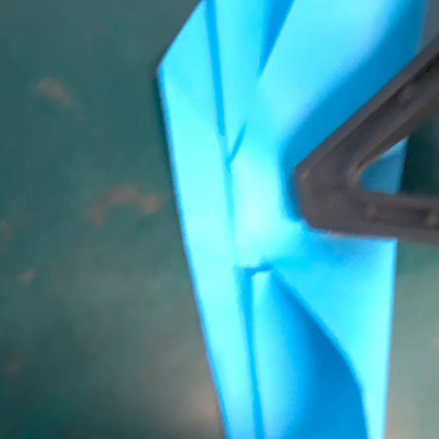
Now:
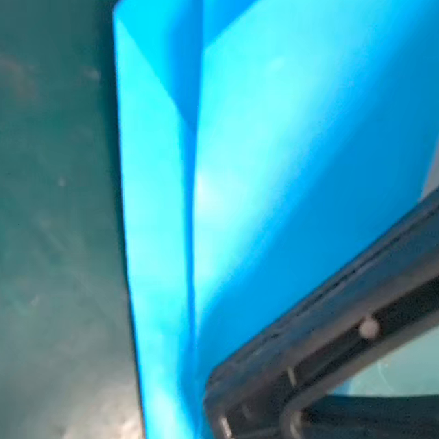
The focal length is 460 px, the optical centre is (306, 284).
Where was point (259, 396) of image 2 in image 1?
moved
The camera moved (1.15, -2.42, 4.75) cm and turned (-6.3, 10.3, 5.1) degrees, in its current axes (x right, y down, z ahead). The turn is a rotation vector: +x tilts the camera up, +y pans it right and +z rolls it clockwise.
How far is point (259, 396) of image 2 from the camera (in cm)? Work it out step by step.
In image 1: it moved, so can't triangulate
Estimated depth ≈ 7.8 cm
